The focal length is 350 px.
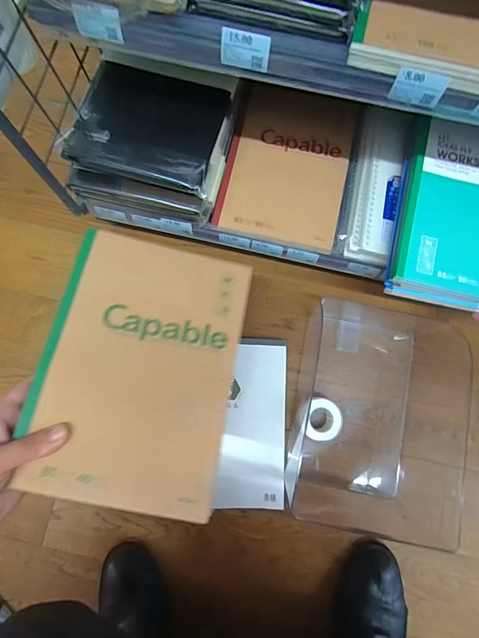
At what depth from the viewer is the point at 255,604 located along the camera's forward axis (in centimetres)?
51.9

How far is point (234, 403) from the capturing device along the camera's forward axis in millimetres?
560

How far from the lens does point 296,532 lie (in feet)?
1.802

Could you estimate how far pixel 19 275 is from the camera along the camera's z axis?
61.7 cm

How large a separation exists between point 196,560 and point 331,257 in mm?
497

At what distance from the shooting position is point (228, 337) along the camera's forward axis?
1.172ft

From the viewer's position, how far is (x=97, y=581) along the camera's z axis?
0.532m

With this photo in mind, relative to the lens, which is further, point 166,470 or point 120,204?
point 120,204

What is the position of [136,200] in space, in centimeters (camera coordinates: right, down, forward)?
(-13.9, -16.1, 47.9)

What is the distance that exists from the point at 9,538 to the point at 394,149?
0.820 metres

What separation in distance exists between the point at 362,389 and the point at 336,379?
0.147 feet

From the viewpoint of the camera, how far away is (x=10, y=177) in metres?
0.654

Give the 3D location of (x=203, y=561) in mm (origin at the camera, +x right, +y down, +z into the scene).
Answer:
(-54, 367, 536)

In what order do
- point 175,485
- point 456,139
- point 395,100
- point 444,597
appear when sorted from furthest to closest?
point 444,597, point 456,139, point 395,100, point 175,485

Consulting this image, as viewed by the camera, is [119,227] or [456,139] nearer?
[456,139]

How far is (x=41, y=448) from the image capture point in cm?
29.5

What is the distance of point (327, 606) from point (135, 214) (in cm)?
63.3

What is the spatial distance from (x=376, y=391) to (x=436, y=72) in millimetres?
429

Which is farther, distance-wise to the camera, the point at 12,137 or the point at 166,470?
the point at 12,137

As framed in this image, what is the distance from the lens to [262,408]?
1.837 feet

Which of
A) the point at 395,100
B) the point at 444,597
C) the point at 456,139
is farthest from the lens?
the point at 444,597

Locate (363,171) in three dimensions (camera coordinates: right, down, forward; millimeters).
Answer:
(180, -215, 514)

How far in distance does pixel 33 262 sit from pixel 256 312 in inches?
15.75
